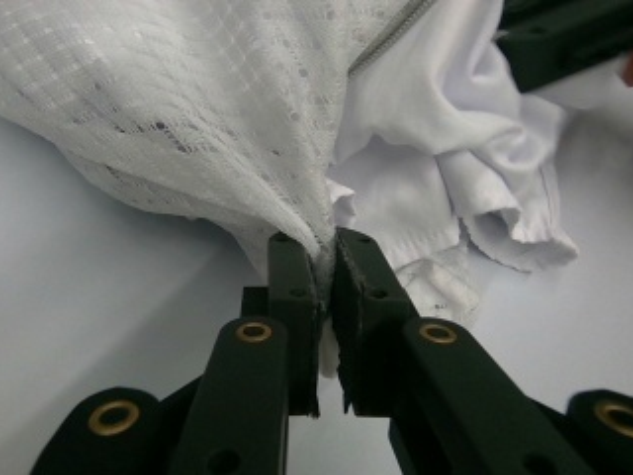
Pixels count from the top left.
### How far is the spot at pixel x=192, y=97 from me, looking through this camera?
Depth: 0.092m.

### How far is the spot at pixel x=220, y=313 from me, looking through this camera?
Depth: 0.135m.

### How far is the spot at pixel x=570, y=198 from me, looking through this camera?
Depth: 0.208m.

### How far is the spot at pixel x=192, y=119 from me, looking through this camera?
Depth: 0.092m.

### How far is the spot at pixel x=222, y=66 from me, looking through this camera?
Depth: 0.094m.

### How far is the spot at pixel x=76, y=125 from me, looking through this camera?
Depth: 0.111m.

